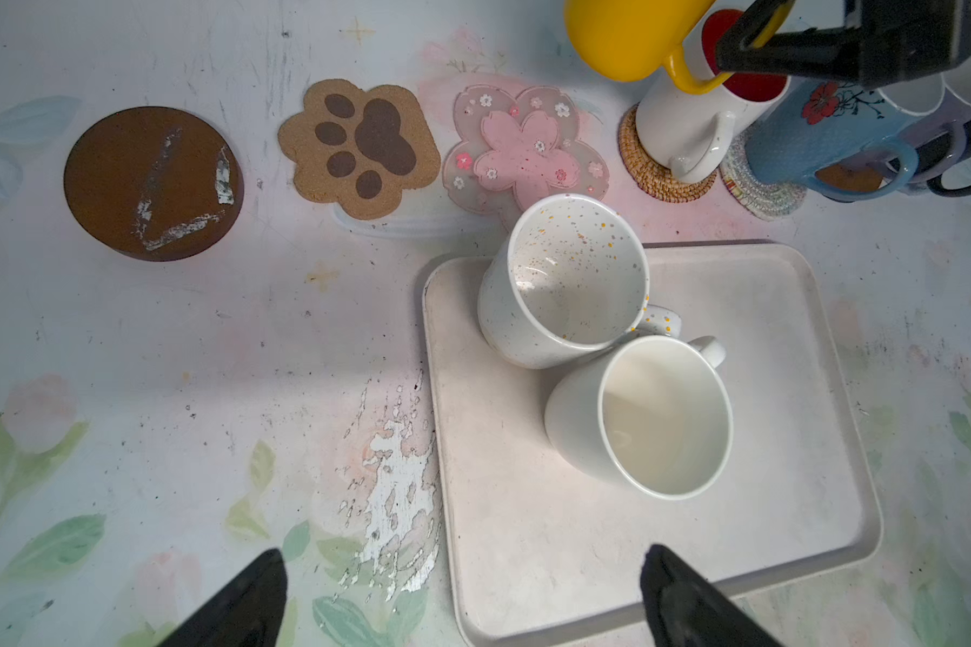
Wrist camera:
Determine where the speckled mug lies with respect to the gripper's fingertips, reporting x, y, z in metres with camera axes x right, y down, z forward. (0.081, -0.090, 0.201)
